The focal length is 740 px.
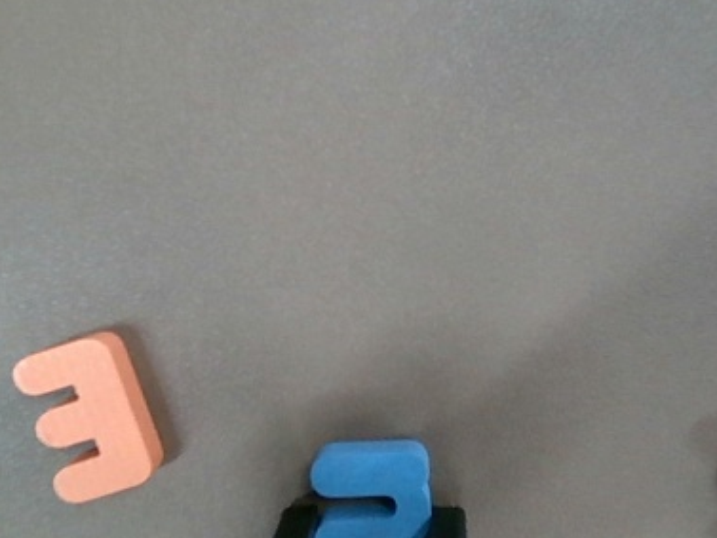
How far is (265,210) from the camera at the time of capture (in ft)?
0.498

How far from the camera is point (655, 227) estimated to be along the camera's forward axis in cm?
14.8

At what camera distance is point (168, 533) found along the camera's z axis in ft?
0.526

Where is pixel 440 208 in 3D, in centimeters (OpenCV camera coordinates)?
(1.7, -1.2, 15.0)

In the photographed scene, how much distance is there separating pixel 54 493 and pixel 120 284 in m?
0.048

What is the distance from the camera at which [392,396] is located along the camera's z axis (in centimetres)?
15.5

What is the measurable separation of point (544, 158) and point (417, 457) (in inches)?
2.57

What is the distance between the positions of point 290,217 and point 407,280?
0.089ft

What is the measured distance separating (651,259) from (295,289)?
0.074 m

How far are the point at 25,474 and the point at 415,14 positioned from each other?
0.411ft

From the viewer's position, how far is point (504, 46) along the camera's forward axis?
0.146 metres

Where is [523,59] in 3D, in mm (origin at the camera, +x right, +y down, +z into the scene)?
(33, -42, 146)

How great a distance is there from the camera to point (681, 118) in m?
0.145

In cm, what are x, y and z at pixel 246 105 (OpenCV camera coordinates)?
(-2.2, -3.3, 15.0)

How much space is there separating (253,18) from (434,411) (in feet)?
0.288

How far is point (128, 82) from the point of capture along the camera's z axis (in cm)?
15.0

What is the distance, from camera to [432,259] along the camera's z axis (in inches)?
5.95

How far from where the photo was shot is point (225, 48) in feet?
0.488
